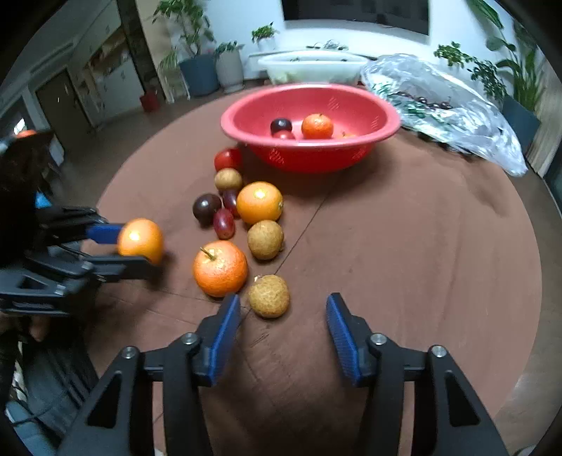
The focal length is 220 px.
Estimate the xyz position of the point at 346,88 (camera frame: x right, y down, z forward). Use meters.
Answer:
(0.088, -0.211, 0.228)

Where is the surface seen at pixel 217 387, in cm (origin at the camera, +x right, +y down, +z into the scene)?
(-4.1, 9.2, 11.1)

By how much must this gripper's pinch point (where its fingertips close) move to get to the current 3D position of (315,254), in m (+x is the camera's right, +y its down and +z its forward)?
(0.024, -0.029, 0.029)

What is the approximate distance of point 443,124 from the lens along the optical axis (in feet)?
0.611

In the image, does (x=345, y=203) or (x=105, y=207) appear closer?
(x=345, y=203)

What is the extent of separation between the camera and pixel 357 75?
0.301 meters

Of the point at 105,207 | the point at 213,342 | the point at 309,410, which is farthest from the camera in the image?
the point at 105,207

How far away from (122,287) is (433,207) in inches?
12.07

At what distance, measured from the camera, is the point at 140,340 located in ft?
0.428

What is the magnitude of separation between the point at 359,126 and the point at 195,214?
22.2 cm

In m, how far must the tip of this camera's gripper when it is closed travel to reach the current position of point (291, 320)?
0.015

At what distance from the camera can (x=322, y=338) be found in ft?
0.407

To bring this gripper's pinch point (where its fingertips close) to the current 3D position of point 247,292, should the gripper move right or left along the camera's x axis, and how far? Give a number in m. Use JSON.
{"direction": "left", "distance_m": 0.025}

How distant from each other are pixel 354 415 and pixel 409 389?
39 mm

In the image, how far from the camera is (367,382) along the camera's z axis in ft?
0.200

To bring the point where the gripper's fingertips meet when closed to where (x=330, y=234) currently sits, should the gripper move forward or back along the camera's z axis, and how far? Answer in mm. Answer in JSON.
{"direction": "forward", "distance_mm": 37}

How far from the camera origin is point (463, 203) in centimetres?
16.9

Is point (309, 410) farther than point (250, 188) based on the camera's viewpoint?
No

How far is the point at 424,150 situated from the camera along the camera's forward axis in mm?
224

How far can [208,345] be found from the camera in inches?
2.93

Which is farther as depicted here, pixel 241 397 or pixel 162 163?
pixel 162 163

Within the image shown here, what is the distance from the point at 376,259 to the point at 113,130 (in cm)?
375.2

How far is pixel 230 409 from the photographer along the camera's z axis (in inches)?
4.03

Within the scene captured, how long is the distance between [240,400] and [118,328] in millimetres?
122

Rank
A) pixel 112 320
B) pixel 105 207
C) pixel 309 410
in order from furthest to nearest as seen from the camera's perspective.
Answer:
pixel 105 207
pixel 112 320
pixel 309 410

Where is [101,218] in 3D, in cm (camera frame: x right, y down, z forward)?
(-15.9, -2.2, 14.0)

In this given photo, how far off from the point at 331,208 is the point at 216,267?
0.354 feet
